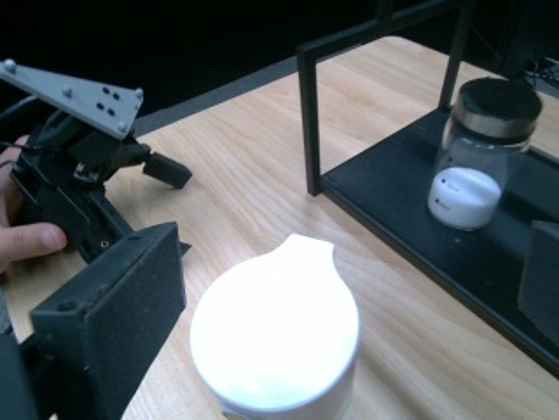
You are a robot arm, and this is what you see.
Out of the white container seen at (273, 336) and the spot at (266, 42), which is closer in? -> the white container seen at (273, 336)
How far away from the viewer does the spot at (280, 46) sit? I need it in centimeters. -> about 160.7 cm
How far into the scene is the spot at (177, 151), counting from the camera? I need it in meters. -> about 0.428 m
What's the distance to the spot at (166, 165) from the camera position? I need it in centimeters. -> about 36.3 cm
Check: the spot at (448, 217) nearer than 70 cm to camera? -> yes
